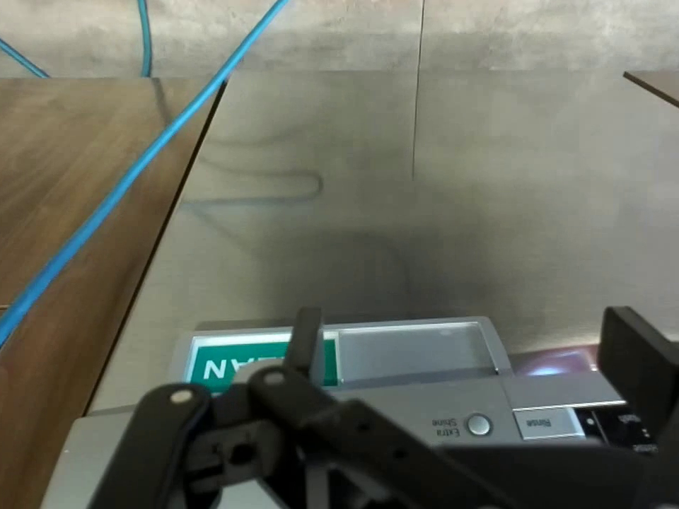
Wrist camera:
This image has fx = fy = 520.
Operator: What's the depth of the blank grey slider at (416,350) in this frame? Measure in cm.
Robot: 28.4 centimetres
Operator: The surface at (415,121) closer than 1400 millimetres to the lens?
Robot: yes
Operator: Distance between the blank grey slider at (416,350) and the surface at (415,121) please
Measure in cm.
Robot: 38.6 centimetres
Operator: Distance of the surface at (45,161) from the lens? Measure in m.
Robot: 0.539 metres
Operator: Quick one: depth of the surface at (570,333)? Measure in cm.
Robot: 30.1 centimetres
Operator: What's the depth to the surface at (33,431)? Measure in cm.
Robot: 27.2 centimetres
